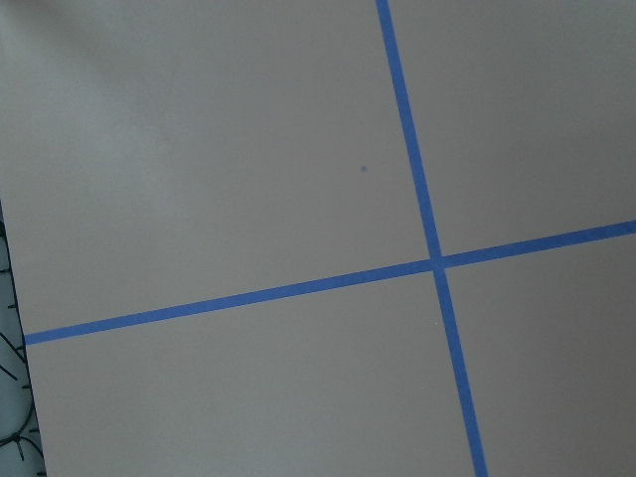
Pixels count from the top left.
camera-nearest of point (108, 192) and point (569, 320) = point (569, 320)
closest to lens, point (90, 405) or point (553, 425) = point (553, 425)
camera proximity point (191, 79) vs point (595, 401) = point (595, 401)
